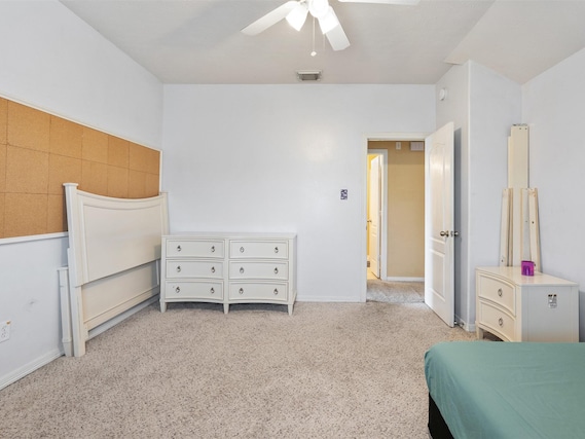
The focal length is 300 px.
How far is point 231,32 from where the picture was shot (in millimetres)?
2611

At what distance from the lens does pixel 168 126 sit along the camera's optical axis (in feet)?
12.4

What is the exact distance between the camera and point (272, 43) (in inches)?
108

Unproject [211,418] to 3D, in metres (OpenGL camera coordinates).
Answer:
(-0.43, -1.06, -1.62)

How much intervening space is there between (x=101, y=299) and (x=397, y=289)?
3521 mm

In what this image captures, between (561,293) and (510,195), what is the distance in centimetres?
95

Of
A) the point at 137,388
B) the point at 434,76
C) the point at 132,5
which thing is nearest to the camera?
the point at 137,388

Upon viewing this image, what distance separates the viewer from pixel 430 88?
139 inches

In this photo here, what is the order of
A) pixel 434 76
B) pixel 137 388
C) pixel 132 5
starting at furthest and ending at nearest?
pixel 434 76 → pixel 132 5 → pixel 137 388

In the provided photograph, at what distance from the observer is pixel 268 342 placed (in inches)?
99.6

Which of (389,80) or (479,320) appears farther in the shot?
(389,80)

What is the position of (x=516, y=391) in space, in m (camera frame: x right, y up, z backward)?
(0.81, -0.62, -1.04)

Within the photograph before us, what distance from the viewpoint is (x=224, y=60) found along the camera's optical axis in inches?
122

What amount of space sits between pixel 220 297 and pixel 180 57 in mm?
2508

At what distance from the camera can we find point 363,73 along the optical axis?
129 inches

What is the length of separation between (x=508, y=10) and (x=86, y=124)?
3.39m

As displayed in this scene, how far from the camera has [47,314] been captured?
2261 mm

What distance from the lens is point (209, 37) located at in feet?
8.85

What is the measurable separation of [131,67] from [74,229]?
6.02 ft

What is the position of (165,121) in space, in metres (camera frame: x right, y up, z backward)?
(-1.57, 1.21, -3.79)

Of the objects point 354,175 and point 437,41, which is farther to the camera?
point 354,175

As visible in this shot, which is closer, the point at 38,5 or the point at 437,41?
the point at 38,5

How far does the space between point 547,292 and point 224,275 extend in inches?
109
